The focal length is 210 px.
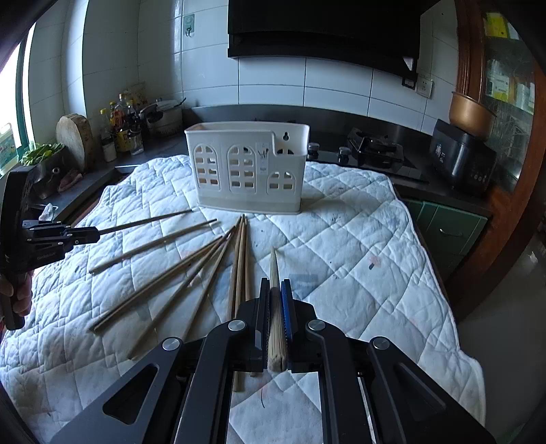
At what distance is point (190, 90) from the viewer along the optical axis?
891 millimetres

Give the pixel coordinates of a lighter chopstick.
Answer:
(273, 269)

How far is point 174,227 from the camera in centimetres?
32.5

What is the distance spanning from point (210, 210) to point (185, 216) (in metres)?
0.048

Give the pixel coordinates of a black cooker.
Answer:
[460,157]

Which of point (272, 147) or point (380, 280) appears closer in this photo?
point (380, 280)

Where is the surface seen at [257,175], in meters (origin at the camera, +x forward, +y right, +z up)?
(0.317, -0.023, 0.088)

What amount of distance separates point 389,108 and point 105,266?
1.227m

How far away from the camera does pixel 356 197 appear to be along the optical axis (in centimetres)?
41.3

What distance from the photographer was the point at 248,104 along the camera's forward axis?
2.989 feet

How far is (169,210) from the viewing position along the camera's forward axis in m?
0.362

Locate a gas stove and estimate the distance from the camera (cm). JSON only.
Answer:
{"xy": [371, 146], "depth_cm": 69.8}

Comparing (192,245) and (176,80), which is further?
(176,80)

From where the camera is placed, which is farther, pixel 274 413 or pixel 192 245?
pixel 192 245

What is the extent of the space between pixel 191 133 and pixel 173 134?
806 millimetres

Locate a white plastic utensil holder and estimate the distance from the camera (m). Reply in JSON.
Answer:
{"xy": [248, 168], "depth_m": 0.311}

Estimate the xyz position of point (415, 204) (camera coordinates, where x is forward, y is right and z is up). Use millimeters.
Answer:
(564, 464, 91)

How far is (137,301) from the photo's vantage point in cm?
21.5

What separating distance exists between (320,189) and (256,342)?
0.400 meters

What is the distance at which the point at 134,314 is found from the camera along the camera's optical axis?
0.659ft

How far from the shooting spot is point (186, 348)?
6.6 cm
